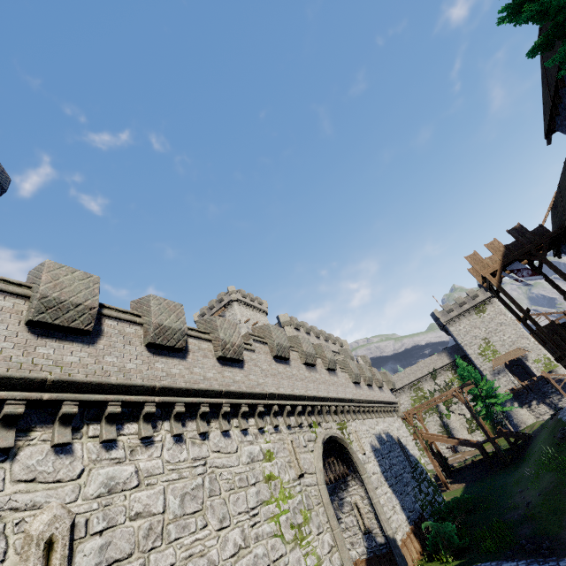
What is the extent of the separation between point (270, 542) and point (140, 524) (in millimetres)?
4515

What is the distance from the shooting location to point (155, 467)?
7.53m

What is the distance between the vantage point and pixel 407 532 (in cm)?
1551

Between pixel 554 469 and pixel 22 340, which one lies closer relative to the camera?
pixel 22 340

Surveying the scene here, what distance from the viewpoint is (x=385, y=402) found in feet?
83.8

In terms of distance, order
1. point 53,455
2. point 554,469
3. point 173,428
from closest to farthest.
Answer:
point 53,455, point 173,428, point 554,469

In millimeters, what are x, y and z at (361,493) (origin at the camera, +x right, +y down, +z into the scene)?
(4321, 11646, 15625)

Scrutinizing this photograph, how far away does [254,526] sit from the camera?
8773 mm

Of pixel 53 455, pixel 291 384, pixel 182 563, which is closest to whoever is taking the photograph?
pixel 53 455

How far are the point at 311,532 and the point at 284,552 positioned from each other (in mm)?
1759

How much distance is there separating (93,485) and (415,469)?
2470 centimetres

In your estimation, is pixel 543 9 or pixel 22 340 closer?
pixel 22 340

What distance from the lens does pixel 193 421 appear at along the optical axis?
365 inches

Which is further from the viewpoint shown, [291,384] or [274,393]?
[291,384]

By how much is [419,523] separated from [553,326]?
17.2 meters

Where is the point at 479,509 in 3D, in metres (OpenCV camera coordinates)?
(12.49, 14.40, 17.97)

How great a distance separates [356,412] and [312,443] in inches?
289

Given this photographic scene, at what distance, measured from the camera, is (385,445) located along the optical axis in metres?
20.9

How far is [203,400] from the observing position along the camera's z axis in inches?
376

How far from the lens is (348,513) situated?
15.7 metres

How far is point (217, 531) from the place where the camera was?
25.7ft

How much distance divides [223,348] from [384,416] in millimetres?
19130

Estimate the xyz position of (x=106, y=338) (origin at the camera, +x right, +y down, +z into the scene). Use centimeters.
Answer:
(-502, 157, 805)
